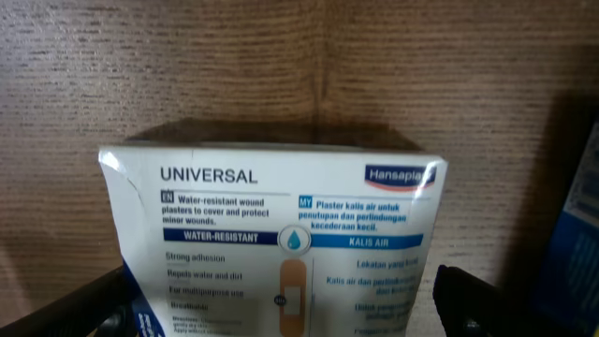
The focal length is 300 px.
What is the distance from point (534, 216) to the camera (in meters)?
0.11

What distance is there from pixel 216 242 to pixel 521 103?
10.7cm

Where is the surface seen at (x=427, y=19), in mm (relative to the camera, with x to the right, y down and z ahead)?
(41, -46, 94)

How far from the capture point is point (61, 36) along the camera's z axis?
0.318ft

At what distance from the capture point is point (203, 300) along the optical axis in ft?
0.26

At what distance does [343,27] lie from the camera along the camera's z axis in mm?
95

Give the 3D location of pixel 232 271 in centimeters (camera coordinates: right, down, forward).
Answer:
(-1.6, 2.6, 7.5)

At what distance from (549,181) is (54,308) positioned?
0.500 ft

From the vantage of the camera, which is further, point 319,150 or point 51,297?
point 51,297

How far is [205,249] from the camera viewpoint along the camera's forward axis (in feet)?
0.24

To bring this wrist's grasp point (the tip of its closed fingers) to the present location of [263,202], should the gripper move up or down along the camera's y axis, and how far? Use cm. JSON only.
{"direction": "up", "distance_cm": 2.7}

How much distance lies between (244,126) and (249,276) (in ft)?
0.17

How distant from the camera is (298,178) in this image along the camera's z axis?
69mm

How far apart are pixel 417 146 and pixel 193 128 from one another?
7.9 centimetres

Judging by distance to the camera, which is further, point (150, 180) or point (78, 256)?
point (78, 256)

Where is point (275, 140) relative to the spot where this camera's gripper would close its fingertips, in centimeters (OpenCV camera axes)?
(-0.7, -4.4, 1.1)

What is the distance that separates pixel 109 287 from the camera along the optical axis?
0.250ft

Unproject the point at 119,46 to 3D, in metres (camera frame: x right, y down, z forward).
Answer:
(-0.058, -0.039, 0.098)

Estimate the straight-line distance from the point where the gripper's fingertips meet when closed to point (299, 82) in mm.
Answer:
63

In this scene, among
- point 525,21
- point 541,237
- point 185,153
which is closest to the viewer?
point 185,153

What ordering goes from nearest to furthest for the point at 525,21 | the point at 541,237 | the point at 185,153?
the point at 185,153 → the point at 525,21 → the point at 541,237

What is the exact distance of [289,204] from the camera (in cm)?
7.1

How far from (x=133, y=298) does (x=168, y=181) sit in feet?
0.12

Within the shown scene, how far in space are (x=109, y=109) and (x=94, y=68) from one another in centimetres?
1.4

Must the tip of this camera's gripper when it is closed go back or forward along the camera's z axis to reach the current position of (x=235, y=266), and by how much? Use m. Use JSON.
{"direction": "back", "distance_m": 0.020}

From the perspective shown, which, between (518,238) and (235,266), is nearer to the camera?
(235,266)

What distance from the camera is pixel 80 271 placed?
0.406ft
